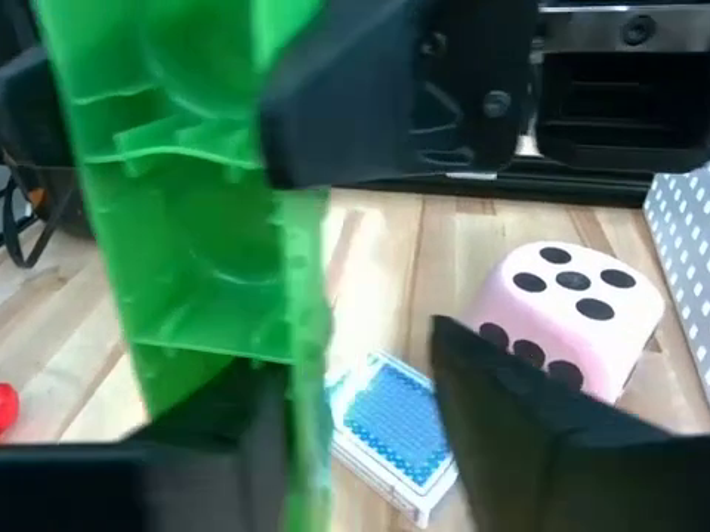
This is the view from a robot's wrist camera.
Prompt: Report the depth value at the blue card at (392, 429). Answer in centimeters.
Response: 25.0

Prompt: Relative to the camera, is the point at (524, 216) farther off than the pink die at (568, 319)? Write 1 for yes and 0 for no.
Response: 1

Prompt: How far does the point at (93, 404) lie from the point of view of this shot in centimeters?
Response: 28.2

